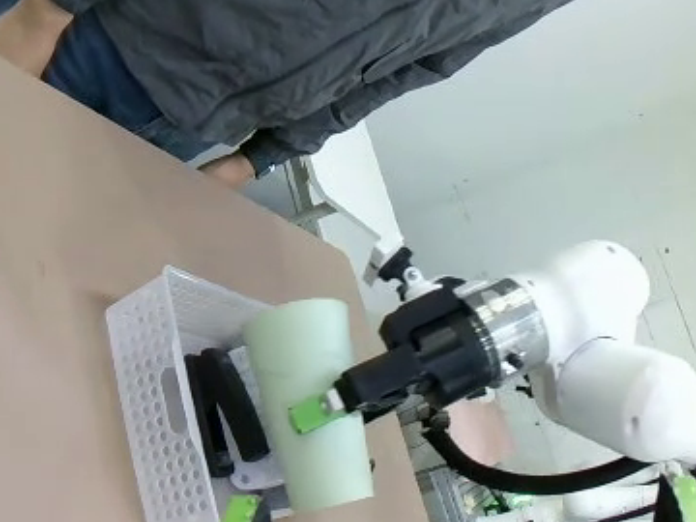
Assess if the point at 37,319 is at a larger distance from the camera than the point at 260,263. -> No
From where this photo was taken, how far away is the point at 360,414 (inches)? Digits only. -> 21.1
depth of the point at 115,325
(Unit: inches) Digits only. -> 22.3
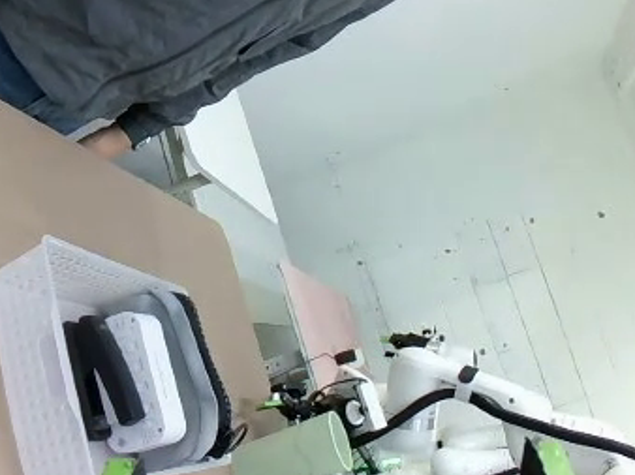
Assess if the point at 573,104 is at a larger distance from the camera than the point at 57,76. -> Yes
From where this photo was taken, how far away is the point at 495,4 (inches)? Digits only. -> 126.6
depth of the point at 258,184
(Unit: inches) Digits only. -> 78.1
